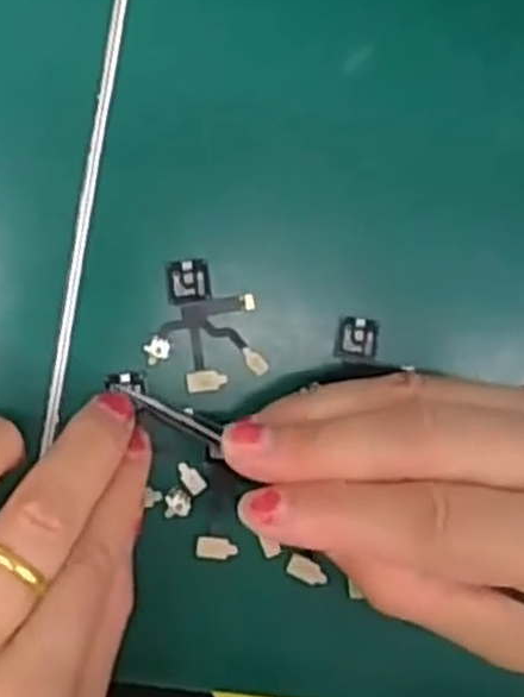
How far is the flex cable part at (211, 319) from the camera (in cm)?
25.3
